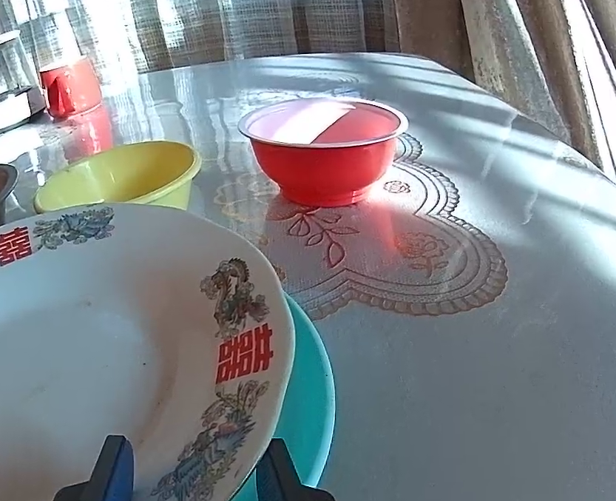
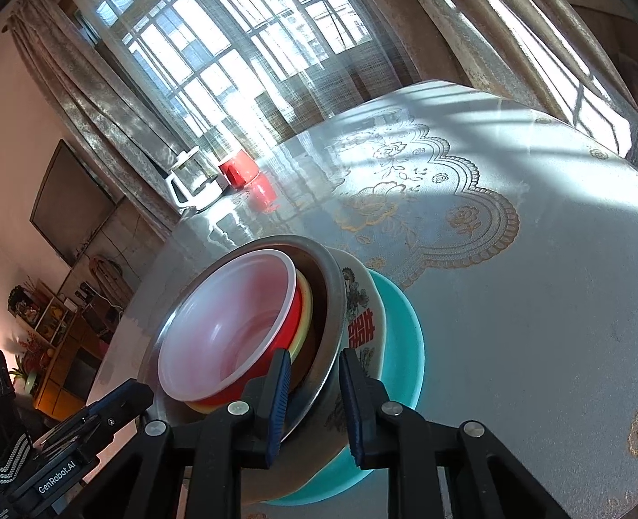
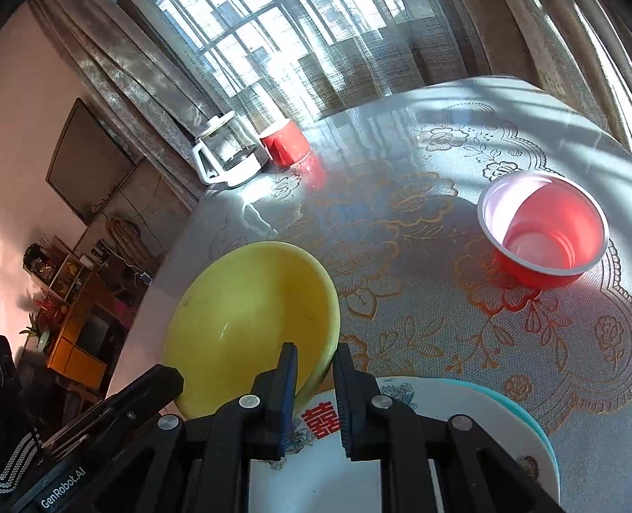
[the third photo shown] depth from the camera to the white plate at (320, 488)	123 mm.
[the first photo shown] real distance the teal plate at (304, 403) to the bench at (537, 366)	117 mm.
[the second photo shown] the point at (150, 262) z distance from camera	1610 mm.
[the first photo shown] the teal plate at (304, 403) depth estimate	164 mm.
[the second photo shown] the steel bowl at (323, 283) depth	150 mm.
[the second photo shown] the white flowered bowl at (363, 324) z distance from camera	145 mm.
